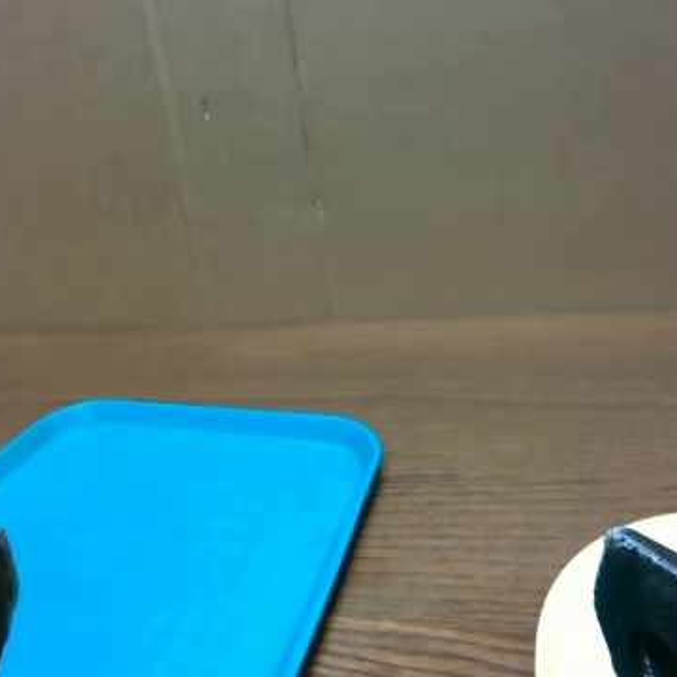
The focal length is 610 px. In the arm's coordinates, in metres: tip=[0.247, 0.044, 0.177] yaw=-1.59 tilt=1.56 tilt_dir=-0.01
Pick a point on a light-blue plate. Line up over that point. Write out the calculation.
Light-blue plate: at (177, 510)
Spot straight below the gripper: below the picture
Error right in the picture ≈ -0.114 m
Error up in the picture ≈ 0.242 m
Picture right, in the arm's axes = (cos(yaw), sin(yaw)) = (cos(-1.59), sin(-1.59)) = (-0.019, -1.000)
Picture up, in the arm's axes = (-sin(yaw), cos(yaw)) = (1.000, -0.019)
Move = error right * picture right + error up * picture up = -0.114 * (-0.019, -1.000) + 0.242 * (1.000, -0.019) = (0.244, 0.109) m
Goal = tip + move = (0.247, 0.044) + (0.244, 0.109) = (0.491, 0.153) m
Length of the move = sqrt(0.244^2 + 0.109^2) = 0.267 m
Lined up already (within 0.02 m)? 0.267 >= 0.02, so no
